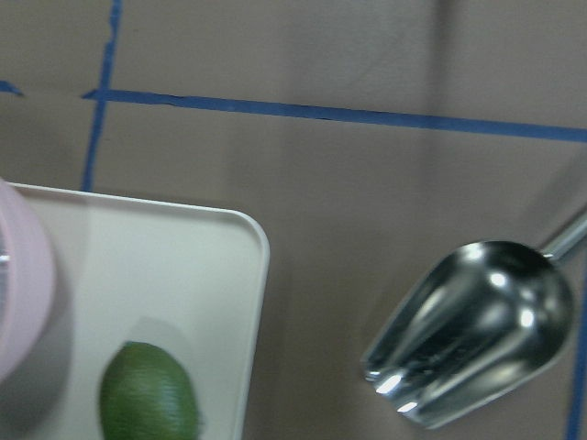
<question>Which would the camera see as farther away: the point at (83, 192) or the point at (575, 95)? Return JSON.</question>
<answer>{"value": "point at (83, 192)"}</answer>
